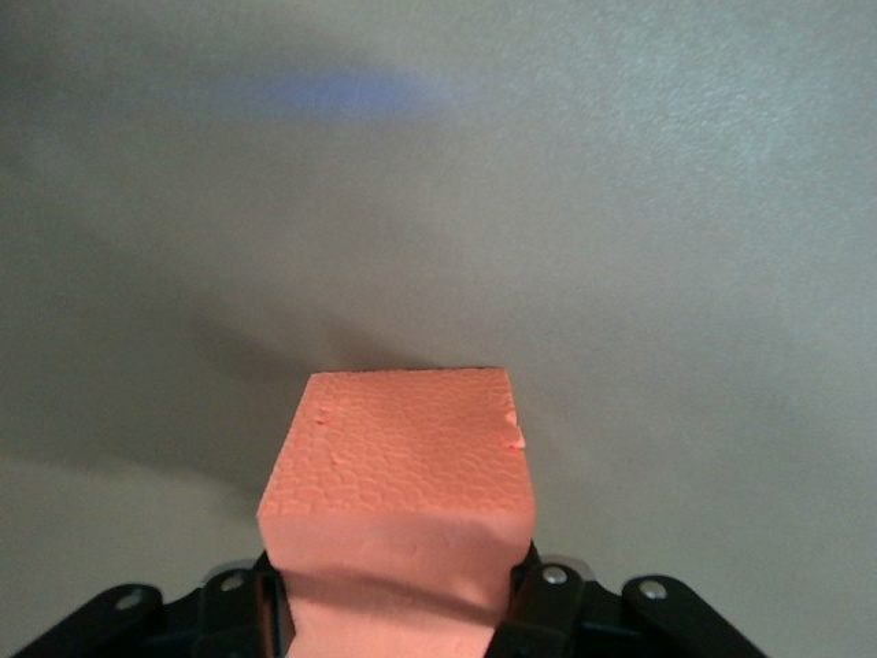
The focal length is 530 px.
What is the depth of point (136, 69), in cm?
12.6
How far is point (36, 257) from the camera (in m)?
0.144
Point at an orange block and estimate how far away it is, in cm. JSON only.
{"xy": [398, 510], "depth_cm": 10.9}
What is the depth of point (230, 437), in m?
0.169
